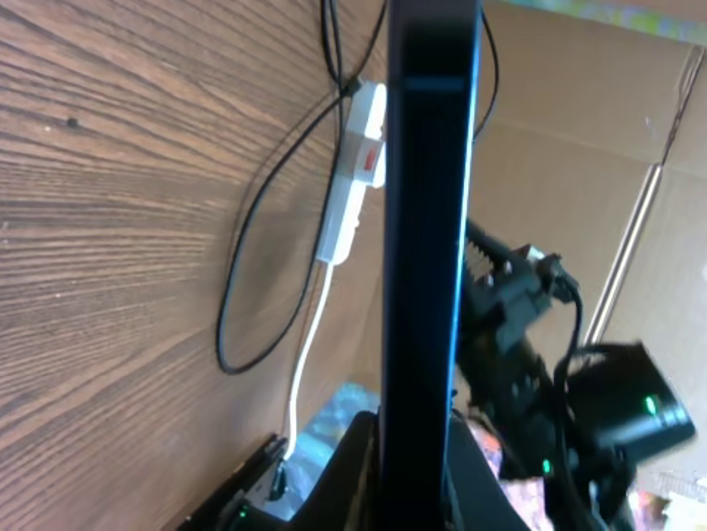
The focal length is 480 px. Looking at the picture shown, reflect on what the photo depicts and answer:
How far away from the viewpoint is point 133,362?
300 mm

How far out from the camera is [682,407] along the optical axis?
11.75 inches

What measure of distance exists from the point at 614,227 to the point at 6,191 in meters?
0.91

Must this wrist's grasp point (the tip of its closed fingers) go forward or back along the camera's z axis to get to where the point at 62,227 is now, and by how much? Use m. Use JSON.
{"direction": "forward", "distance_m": 0.127}

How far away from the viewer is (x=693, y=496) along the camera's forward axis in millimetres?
861

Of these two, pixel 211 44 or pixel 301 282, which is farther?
pixel 301 282

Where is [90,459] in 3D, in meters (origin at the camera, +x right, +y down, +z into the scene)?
(-0.152, 0.113, 0.290)

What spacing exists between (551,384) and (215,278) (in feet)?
0.84

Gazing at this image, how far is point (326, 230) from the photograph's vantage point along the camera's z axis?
548mm

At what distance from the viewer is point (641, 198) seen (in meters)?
0.83

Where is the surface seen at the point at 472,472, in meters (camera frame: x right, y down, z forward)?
(0.018, 0.031, 0.070)

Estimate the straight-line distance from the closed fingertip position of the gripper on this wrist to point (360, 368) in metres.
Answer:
0.94

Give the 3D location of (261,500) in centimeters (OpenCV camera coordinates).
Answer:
(-10.2, 26.3, 54.3)

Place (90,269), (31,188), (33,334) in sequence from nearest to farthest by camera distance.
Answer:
(31,188), (33,334), (90,269)

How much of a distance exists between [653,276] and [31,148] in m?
0.94

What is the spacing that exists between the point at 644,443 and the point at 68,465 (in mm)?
356

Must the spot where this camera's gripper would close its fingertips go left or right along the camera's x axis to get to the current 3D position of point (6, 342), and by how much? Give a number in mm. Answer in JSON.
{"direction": "left", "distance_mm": 153}

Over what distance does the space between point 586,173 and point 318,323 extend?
57.7 cm

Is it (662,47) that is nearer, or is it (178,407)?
(178,407)

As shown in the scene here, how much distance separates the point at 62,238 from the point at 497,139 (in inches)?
32.27

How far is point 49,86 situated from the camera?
0.20 meters

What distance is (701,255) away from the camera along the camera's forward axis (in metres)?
0.81

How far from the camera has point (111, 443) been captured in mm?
305

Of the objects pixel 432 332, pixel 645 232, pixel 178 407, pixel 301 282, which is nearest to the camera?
pixel 432 332

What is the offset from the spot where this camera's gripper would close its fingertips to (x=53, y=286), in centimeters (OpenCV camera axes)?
(-14.2, -2.4, 13.3)

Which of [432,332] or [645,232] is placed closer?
[432,332]

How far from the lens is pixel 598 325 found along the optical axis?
879 mm
